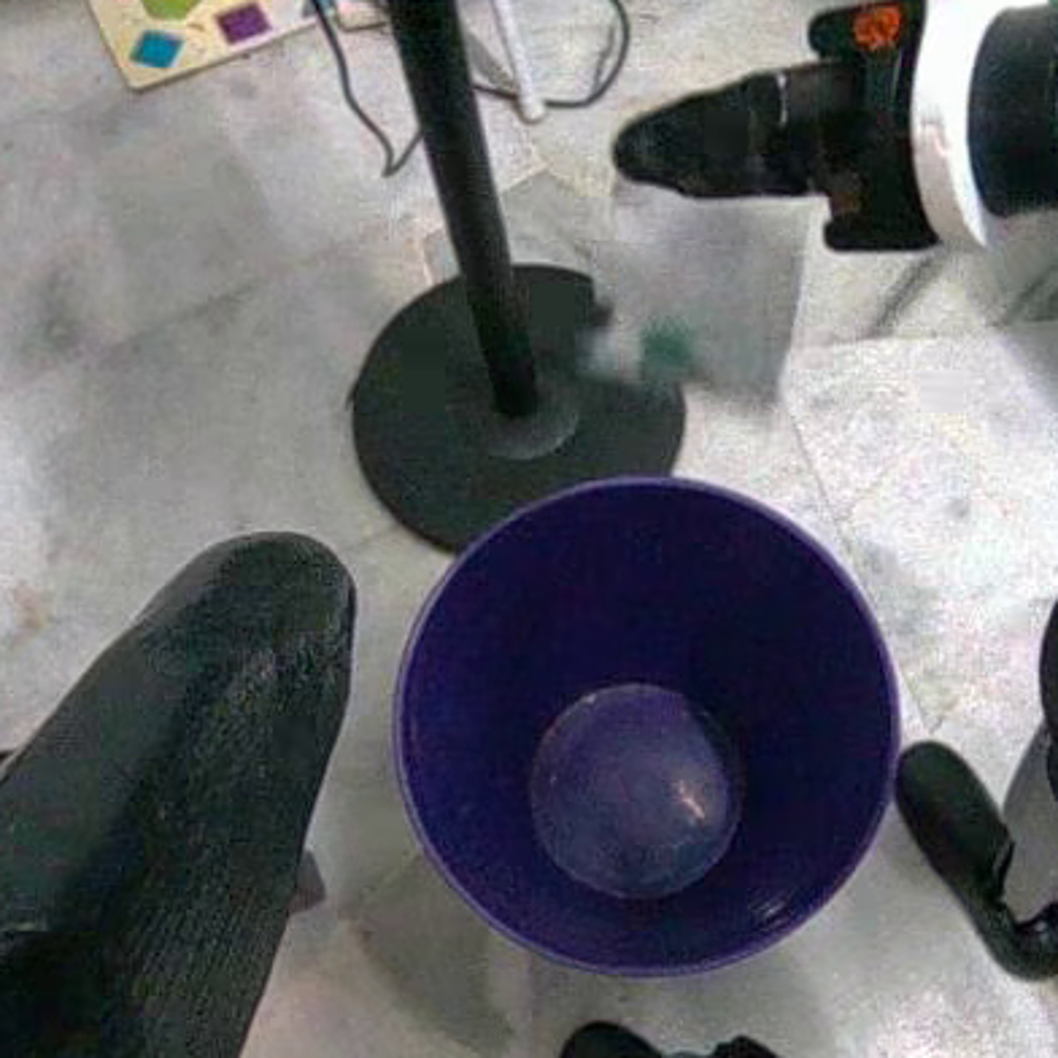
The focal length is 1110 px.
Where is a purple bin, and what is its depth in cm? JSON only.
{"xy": [651, 732], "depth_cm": 84.1}
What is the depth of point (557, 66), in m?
1.058
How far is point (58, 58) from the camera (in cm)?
106.1
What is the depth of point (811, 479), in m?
0.926
